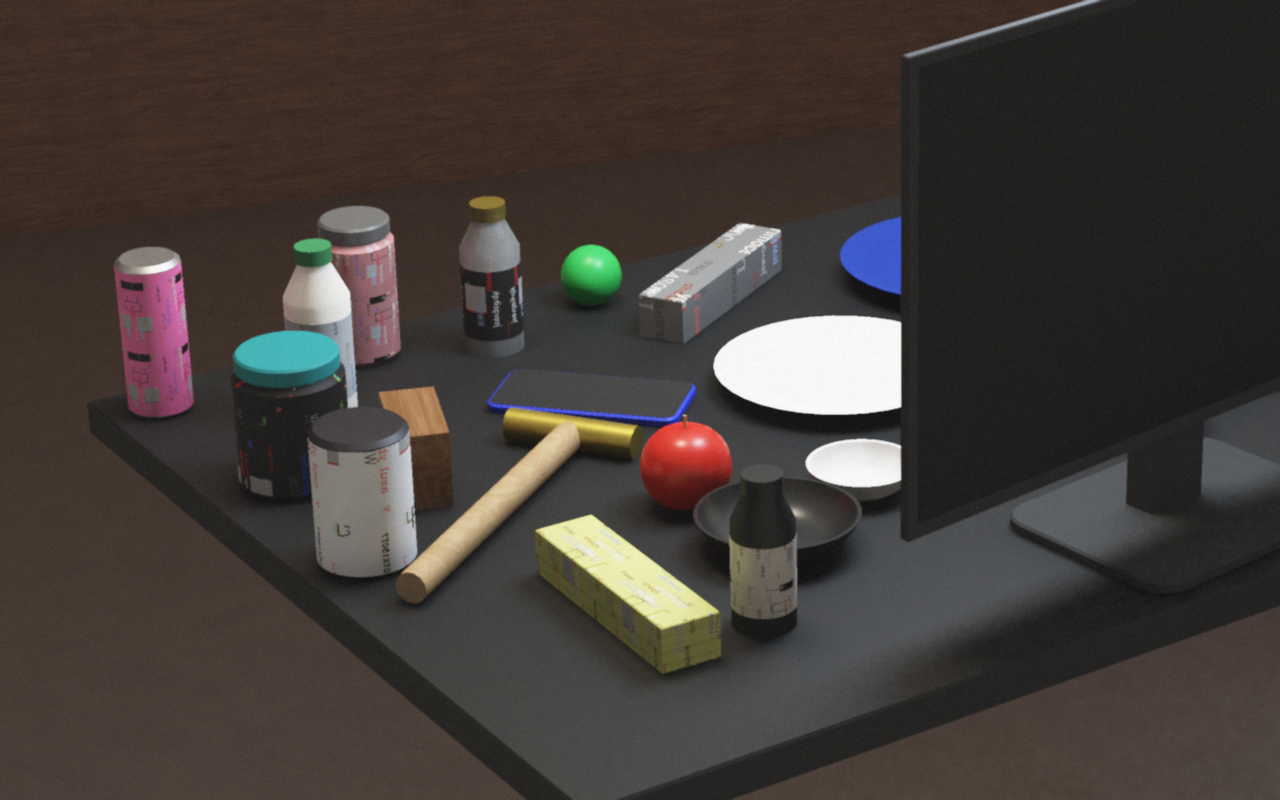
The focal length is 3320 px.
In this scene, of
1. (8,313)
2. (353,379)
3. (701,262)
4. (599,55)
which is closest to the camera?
(353,379)

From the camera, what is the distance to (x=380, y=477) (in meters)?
2.400

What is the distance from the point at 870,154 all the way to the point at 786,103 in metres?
0.186

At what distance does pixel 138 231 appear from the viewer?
572.5 cm

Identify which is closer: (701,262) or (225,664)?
(701,262)

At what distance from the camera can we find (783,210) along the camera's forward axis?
572.2cm

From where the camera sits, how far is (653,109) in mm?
5959

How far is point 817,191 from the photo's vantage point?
228.46 inches

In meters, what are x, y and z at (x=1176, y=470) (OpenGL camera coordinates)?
(0.400, -0.052, -2.474)

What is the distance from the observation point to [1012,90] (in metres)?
2.222

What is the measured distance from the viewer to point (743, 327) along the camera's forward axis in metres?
2.850

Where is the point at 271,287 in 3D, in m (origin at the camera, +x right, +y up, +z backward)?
(-0.606, 0.185, -5.468)

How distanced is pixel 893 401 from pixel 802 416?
7.4 centimetres

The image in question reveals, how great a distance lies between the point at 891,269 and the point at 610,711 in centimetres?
81.6

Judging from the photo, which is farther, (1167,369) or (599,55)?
(599,55)

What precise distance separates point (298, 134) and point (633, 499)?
3.347 metres

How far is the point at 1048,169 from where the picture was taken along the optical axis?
2.268 metres

